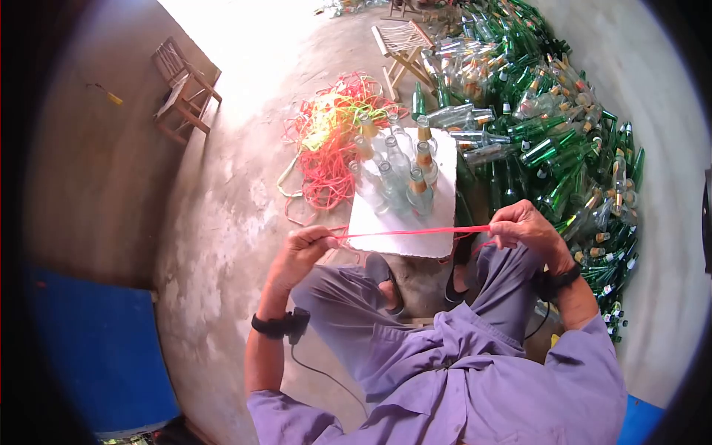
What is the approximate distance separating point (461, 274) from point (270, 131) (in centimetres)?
129.5

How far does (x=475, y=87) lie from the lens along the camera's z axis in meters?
0.92

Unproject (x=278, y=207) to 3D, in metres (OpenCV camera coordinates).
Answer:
(-0.451, -0.074, 1.046)

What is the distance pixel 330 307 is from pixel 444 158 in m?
0.57

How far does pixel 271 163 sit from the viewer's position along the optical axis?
3.772 ft

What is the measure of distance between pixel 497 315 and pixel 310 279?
414mm

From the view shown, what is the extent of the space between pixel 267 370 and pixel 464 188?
2.913ft

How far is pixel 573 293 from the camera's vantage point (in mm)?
261

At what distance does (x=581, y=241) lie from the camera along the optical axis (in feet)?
2.11

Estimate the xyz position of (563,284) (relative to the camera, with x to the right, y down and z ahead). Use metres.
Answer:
(0.327, 0.105, 0.277)

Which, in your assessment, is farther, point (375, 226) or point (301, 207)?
point (301, 207)

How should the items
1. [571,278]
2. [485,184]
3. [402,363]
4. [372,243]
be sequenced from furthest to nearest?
[485,184]
[372,243]
[402,363]
[571,278]

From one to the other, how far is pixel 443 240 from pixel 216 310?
1.21 m

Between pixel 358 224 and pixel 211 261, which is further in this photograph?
pixel 211 261

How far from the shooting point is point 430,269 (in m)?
0.87

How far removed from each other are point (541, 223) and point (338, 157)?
86.6 centimetres

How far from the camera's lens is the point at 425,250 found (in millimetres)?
654

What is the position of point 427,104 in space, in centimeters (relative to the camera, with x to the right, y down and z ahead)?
(29.4, -61.6, 105.2)

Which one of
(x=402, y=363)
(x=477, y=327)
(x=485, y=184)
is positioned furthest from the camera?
(x=485, y=184)

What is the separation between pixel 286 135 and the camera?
111.1cm

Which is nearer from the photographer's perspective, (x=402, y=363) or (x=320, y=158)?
(x=402, y=363)

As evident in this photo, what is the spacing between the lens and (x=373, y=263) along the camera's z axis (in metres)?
0.89

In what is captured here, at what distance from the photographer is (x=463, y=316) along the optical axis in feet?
1.59
